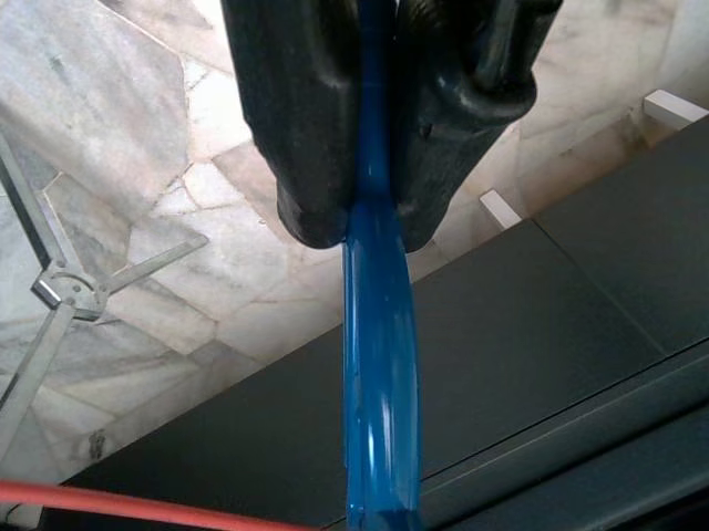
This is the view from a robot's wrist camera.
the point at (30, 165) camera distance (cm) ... 71.3
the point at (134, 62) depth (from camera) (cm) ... 65.7
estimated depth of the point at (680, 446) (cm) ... 55.6
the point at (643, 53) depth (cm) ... 85.9
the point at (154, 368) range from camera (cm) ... 105.6
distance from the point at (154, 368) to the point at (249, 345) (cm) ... 22.9
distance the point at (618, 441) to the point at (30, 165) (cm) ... 96.9
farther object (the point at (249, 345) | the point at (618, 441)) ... point at (249, 345)
